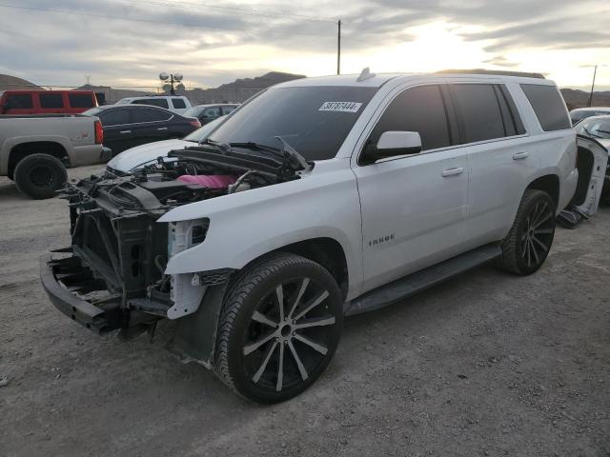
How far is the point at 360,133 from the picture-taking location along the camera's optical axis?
3441 millimetres

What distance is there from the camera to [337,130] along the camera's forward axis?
353 centimetres

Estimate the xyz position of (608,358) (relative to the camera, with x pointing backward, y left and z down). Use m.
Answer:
(-3.60, -2.17, 0.93)

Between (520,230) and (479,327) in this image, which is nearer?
(479,327)

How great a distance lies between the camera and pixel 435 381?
3285 millimetres

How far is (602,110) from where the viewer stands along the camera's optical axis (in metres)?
12.2

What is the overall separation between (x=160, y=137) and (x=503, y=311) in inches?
417

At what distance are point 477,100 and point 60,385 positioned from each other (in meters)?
3.96

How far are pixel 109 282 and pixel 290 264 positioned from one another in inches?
45.7

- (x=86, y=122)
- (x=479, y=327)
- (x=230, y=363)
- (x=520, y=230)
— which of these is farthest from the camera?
(x=86, y=122)

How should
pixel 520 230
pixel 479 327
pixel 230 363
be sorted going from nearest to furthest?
pixel 230 363
pixel 479 327
pixel 520 230

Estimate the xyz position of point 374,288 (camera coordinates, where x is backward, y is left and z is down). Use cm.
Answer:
(-366, -50, 43)

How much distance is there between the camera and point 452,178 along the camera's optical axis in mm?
3943

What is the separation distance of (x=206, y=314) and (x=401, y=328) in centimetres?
183

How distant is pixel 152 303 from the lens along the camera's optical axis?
280cm

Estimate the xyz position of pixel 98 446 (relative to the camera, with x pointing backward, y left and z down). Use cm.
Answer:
(-271, 111, 117)

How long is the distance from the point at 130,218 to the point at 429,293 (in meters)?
2.96

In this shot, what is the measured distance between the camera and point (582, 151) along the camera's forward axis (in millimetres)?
7117

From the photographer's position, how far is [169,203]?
2961 millimetres

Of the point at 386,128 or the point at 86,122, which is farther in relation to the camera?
the point at 86,122

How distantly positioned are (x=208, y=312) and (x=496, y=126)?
3.19 meters

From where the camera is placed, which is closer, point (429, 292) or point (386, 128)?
point (386, 128)

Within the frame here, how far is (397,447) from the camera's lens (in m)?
2.68
